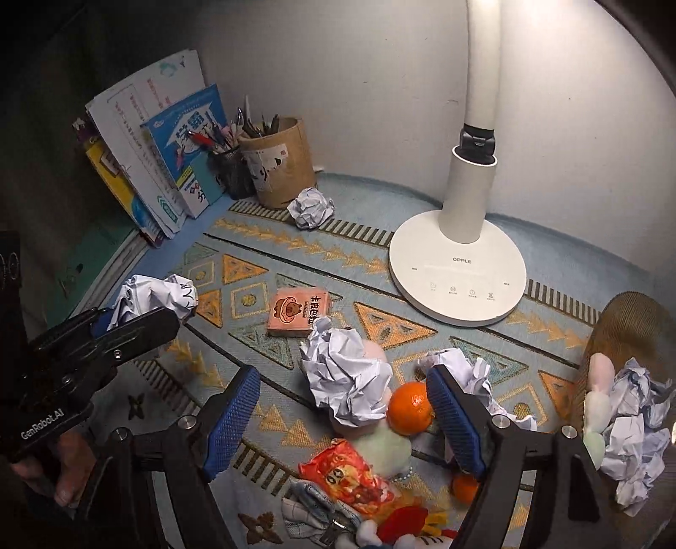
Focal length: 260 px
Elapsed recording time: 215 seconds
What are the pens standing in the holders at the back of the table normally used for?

They are normally used for writing or drawing.

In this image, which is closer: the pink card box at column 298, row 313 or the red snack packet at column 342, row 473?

red snack packet

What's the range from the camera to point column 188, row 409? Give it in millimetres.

210

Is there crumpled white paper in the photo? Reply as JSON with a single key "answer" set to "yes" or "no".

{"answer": "yes"}

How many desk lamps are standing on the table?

There is one desk lamp on the table.

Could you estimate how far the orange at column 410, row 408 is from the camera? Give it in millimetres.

150

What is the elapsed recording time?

215 seconds

